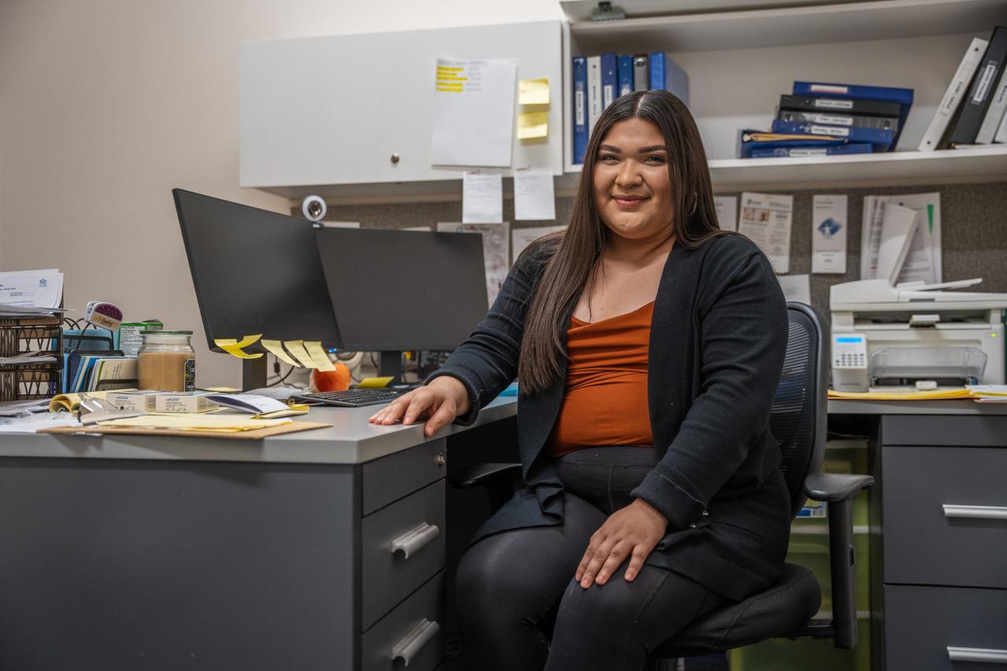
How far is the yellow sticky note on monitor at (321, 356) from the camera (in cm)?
159.4
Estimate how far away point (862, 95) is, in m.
1.89
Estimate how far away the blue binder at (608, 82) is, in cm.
196.5
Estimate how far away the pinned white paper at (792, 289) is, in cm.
208.0
